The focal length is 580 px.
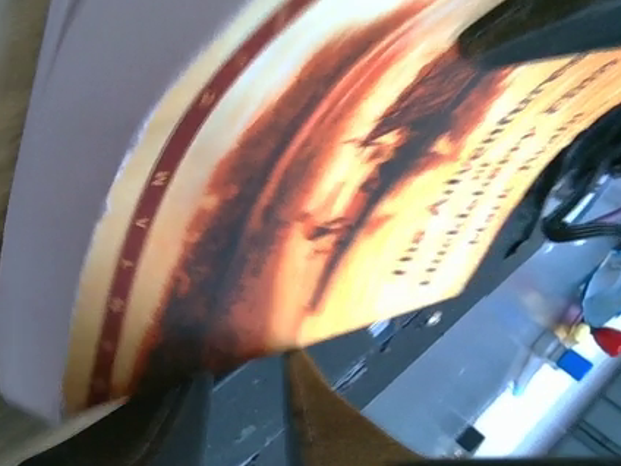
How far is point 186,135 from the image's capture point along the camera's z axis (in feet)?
0.265

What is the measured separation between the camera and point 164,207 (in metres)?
0.087

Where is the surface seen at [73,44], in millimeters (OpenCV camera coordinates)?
(-32, -25, 77)

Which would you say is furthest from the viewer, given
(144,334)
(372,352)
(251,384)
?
(372,352)

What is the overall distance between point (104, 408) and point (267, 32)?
0.246ft

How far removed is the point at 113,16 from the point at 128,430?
59 millimetres

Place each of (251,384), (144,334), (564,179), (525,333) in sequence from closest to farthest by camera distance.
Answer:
(144,334)
(251,384)
(564,179)
(525,333)

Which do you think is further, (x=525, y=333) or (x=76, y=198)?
(x=525, y=333)

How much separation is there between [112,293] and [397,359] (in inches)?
9.05

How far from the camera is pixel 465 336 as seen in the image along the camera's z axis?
39.0cm

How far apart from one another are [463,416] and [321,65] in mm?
611

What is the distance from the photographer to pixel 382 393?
12.65 inches

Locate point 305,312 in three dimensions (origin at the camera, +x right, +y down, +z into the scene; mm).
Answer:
(-1, 20, 143)

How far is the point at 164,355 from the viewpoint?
0.363 ft

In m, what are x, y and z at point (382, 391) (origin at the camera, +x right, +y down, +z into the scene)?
(0.040, 0.089, 0.317)

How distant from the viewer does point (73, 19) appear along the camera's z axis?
0.076m

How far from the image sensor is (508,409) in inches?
31.65

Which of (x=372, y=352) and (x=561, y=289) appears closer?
(x=372, y=352)

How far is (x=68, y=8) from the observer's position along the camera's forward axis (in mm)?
75

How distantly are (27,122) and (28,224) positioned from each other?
0.016 metres

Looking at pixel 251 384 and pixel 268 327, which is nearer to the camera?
pixel 268 327

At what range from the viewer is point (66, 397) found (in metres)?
0.098
